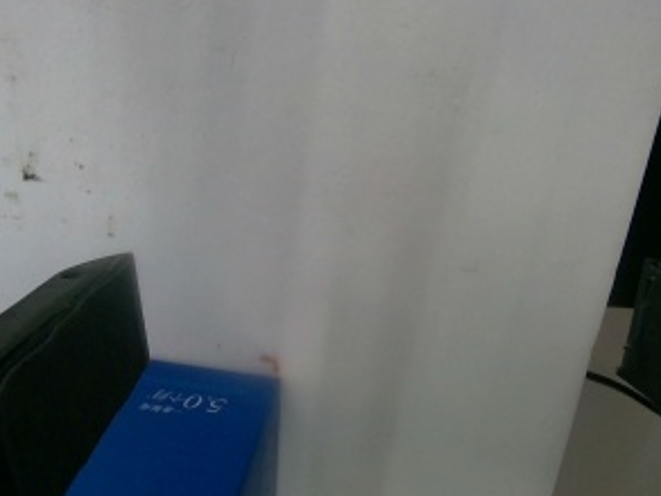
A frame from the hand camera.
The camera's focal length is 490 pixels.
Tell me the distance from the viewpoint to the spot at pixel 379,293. It's about 21.8 cm away.
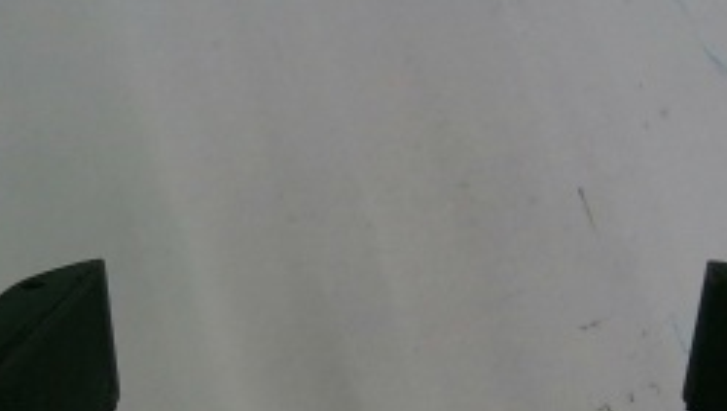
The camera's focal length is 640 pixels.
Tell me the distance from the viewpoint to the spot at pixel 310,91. It's about 21.7 cm away.
